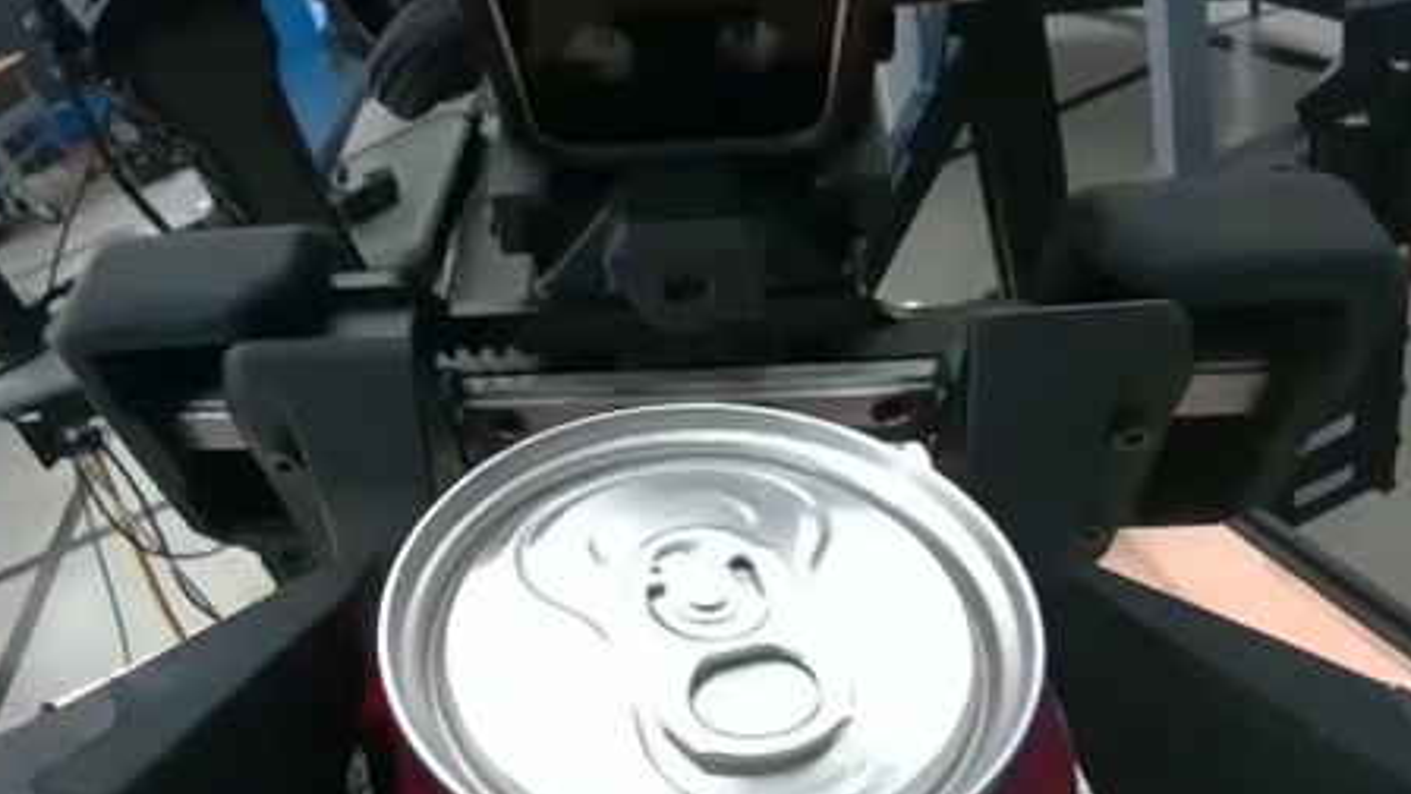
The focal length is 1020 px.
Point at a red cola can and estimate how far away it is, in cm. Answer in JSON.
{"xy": [716, 770], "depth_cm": 7.5}
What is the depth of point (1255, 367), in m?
0.142
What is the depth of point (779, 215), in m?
0.148
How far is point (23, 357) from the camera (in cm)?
95.1
